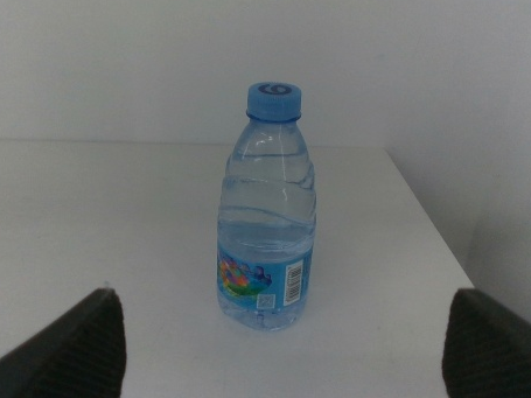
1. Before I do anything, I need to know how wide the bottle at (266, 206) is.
Probably around 6.1 cm.
